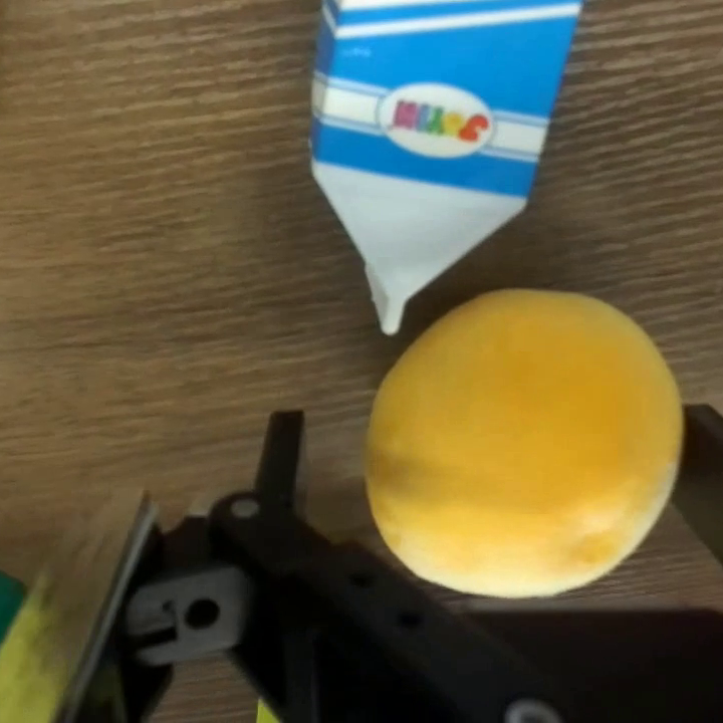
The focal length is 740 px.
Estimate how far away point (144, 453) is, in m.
0.194
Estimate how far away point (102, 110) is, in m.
0.159
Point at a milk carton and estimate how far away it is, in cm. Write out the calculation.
Location: (438, 68)
Opposite edges: (312, 166), (535, 166)
Span in pixels = 535 - 312 = 223 px
Real span ~ 3.9 cm
Depth = focal length * real span / span in pixels = 740 * 3.9 / 223 = 12.9 cm
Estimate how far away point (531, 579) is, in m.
0.144
